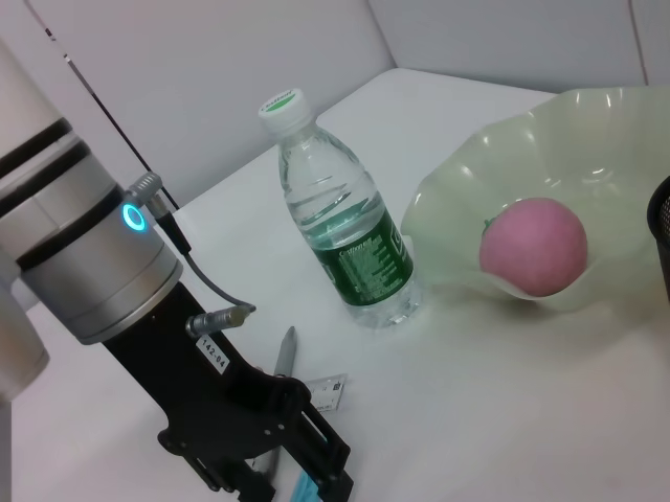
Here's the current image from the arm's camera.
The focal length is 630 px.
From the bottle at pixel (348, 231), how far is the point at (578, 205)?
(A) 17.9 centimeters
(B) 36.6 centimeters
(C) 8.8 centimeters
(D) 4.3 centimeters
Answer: (A) 17.9 centimeters
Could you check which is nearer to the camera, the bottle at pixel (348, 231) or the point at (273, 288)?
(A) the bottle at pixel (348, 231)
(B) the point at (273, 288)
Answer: (A) the bottle at pixel (348, 231)
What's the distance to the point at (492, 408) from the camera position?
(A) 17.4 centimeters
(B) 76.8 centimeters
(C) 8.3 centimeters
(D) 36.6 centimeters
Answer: (D) 36.6 centimeters
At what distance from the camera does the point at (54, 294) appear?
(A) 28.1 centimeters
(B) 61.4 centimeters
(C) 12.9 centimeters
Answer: (A) 28.1 centimeters
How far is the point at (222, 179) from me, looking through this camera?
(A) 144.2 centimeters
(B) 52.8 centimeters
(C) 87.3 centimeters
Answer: (C) 87.3 centimeters
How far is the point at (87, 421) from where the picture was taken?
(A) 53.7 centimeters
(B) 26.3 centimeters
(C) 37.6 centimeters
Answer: (A) 53.7 centimeters
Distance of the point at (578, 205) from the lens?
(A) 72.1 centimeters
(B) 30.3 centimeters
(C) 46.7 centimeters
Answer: (C) 46.7 centimeters
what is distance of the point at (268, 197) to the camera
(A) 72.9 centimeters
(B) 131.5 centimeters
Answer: (A) 72.9 centimeters
